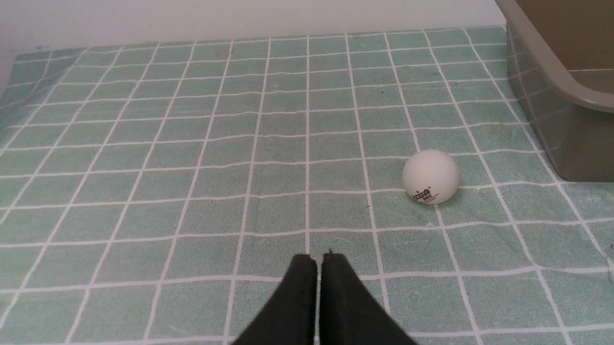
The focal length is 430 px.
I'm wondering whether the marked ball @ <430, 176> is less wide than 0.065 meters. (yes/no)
yes
